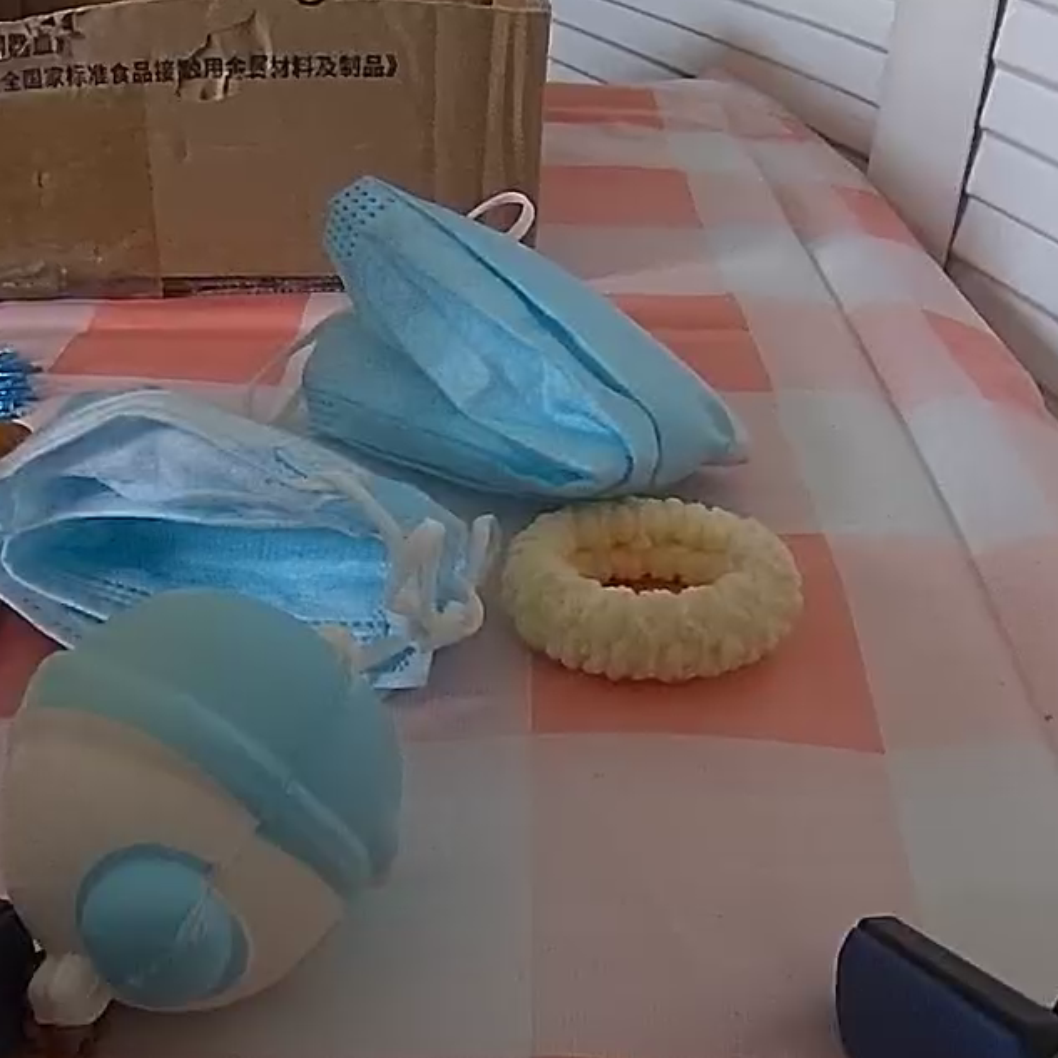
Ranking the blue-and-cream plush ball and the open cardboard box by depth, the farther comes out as the open cardboard box.
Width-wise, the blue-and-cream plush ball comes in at 4.6 centimeters.
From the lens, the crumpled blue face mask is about 18.6 centimeters away.
